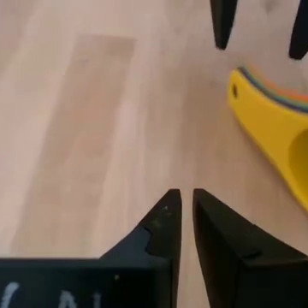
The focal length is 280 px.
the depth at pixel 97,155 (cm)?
I'd say 18.7cm.
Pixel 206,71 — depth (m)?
0.217m from the camera.
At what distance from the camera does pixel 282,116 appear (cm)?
Somewhere near 15.1cm.
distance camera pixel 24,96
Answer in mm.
It's roughly 206mm from the lens.
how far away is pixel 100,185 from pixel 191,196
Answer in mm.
About 58mm apart.
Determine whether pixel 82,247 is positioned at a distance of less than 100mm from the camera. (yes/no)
no
